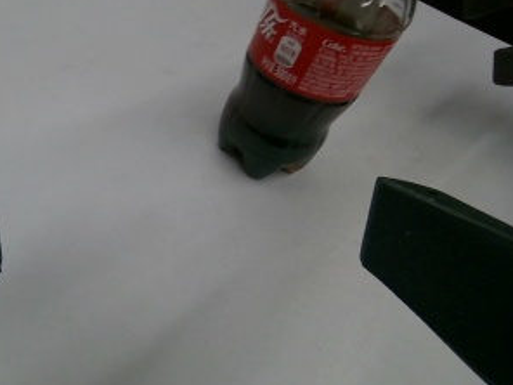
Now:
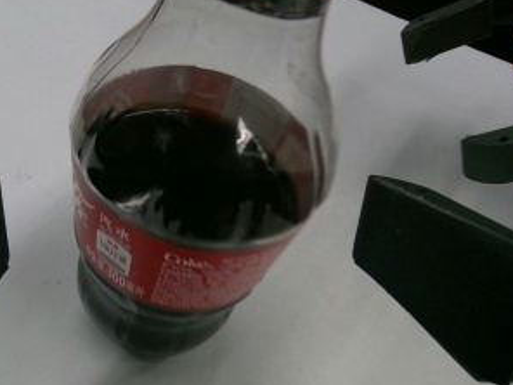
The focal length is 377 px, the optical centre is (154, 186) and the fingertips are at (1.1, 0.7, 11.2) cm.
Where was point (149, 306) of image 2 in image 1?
[295, 94]
